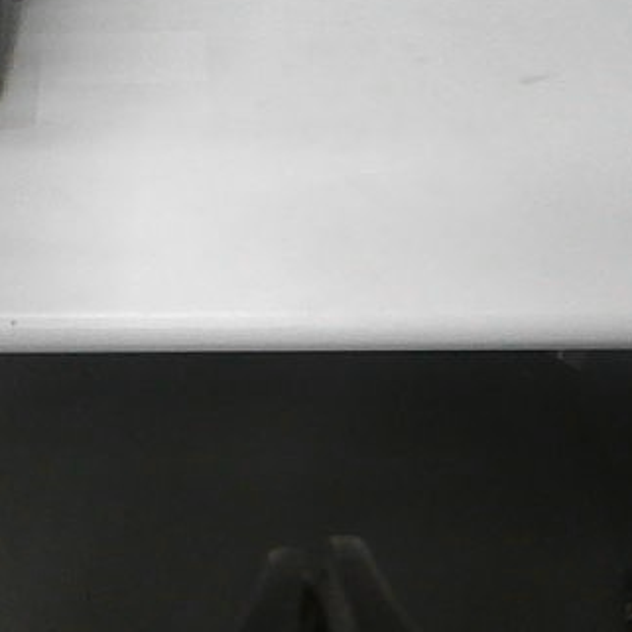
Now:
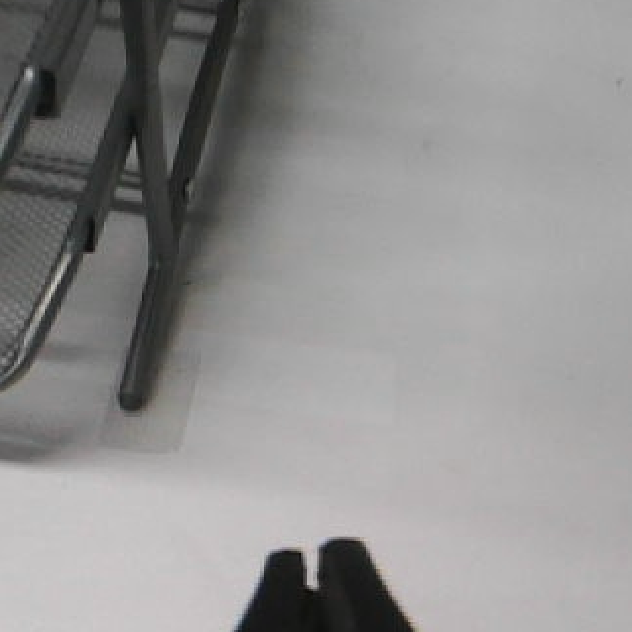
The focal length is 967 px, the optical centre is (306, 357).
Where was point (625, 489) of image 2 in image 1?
[395, 98]
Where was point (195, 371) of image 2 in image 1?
[38, 64]
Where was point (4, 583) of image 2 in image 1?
out of view
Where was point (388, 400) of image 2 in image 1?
[201, 63]
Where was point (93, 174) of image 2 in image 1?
out of view
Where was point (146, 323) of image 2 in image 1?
out of view
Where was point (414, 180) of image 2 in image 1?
out of view
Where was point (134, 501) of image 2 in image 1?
[4, 164]
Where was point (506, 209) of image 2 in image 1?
out of view
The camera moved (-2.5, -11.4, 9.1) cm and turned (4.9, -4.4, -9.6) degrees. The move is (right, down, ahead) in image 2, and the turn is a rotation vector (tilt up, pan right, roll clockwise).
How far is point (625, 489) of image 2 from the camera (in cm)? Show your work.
In image 1: (395, 98)
Lens distortion: small
With the camera's turn undone = (395, 98) rotated by (-4.9, 4.4, 9.6) degrees = (503, 206)
Disparity in y = 206 - 489 = -283 px
Pixels from centre = 206 - 357 = -151 px
Depth = (focal length · move down - pixels from centre · move ahead) / disparity = (967 · (-11.4) - (-151) · 9.1) / (-283) = (-11023.8 - (-1374.1)) / (-283) = -9649.7 / (-283) = 34.1 cm
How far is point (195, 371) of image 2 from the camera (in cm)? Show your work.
In image 1: (38, 64)
Lens distortion: small
With the camera's turn undone = (38, 64) rotated by (-4.9, 4.4, 9.6) degrees = (165, 123)
Disparity in y = 123 - 371 = -248 px
Pixels from centre = 123 - 357 = -234 px
Depth = (focal length · move down - pixels from centre · move ahead) / disparity = (967 · (-11.4) - (-234) · 9.1) / (-248) = (-11023.8 - (-2129.4)) / (-248) = -8894.4 / (-248) = 35.9 cm
